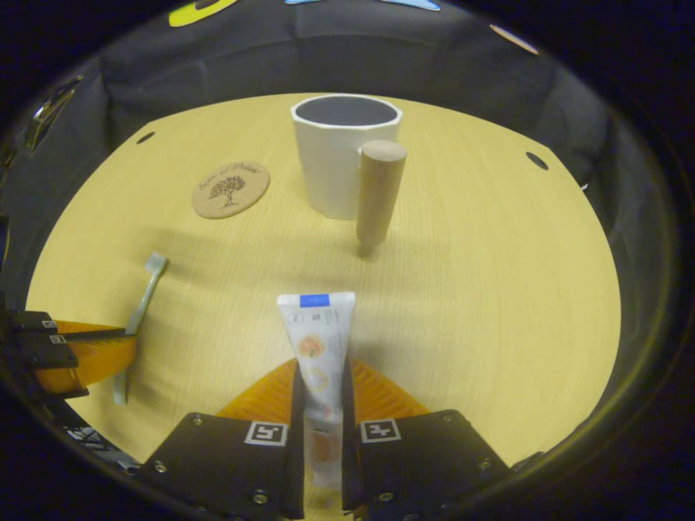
the white soft plastic toothpaste tube at [317, 340] depth value (m)	0.109
nearer to lens (the spot at [328, 172] / the round wooden peg handle at [379, 192])	round wooden peg handle at [379, 192]
depth at the white cylindrical cup at [340, 155] (m)	0.123
the spot at [407, 177] distance to camera (m)	0.214
camera-nearest of the spot at [292, 240] and the spot at [163, 176]	spot at [292, 240]
depth at the spot at [184, 230] (m)	0.173
the spot at [346, 289] depth (m)	0.157
